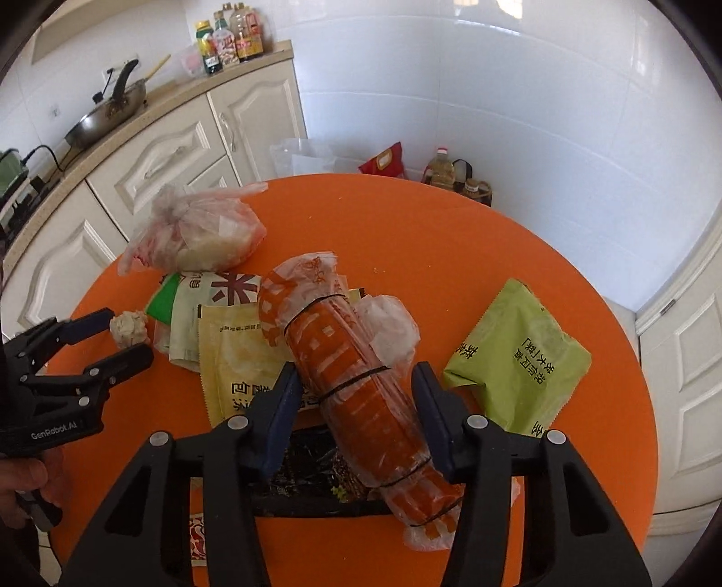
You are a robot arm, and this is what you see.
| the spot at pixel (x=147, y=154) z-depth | 0.49 m |
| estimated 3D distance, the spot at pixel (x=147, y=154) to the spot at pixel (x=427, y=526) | 0.82 m |
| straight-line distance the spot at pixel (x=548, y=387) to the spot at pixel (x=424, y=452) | 0.07 m |
